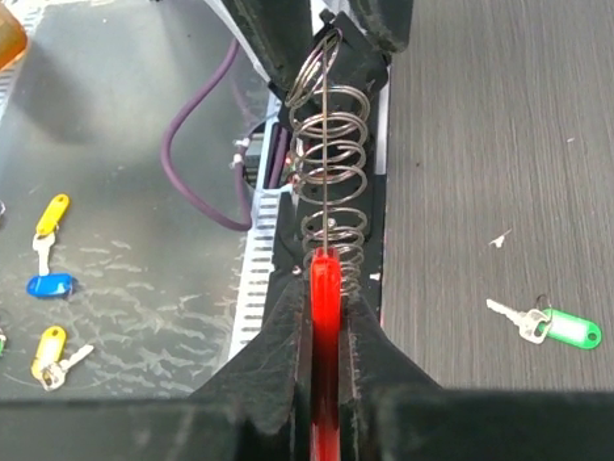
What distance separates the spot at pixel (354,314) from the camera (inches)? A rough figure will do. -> 5 inches.
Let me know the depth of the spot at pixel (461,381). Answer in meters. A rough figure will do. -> 0.43 meters.
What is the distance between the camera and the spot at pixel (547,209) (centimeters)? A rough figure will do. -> 48 centimeters.
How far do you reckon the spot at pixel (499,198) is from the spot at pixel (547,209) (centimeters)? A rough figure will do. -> 4 centimeters.
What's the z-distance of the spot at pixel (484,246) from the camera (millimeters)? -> 477 millimeters.
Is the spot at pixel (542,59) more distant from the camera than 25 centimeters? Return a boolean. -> True
